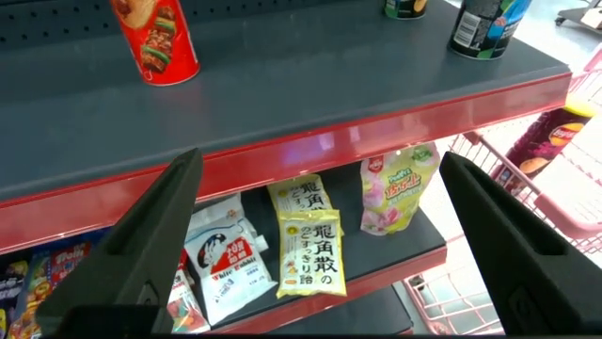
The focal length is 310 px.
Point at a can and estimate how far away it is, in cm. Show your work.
Pixel: (151, 18)
Edges: (130, 46), (186, 27)
Apparent size = √((186 - 130)² + (46 - 27)²) = 59 px
Physical size ≈ 6.0 cm
Distance from the camera = focal length × physical size / apparent size = 310 × 6.0 / 59 = 31.5 cm
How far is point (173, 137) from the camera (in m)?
0.276
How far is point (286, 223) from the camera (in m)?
0.682
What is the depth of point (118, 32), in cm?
44.2
